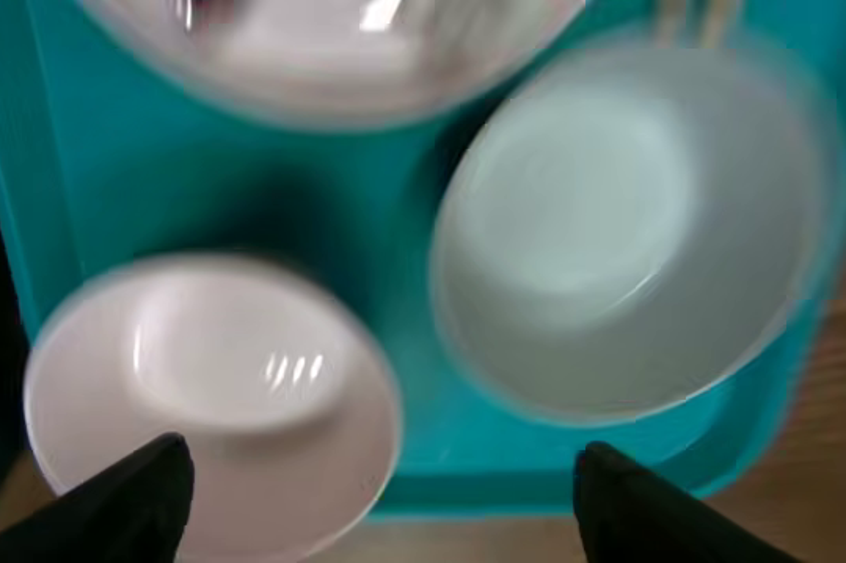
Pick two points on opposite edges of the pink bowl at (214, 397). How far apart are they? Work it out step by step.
Real span ≈ 11.7 cm
Edges: (25, 408), (399, 408)
Span in the image = 399 − 25 = 374 px
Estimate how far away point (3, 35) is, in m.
0.158
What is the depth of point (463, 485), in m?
0.233
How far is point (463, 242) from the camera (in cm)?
18.4
